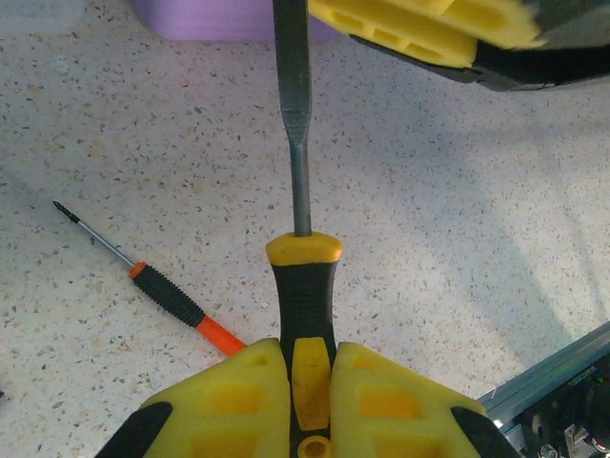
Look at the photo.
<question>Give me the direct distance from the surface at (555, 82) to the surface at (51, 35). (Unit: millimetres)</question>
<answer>231 millimetres</answer>
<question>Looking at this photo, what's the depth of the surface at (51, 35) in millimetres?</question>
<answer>195 millimetres</answer>
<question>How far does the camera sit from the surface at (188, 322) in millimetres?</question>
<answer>205 millimetres</answer>
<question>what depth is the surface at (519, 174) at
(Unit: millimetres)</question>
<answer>362 millimetres</answer>
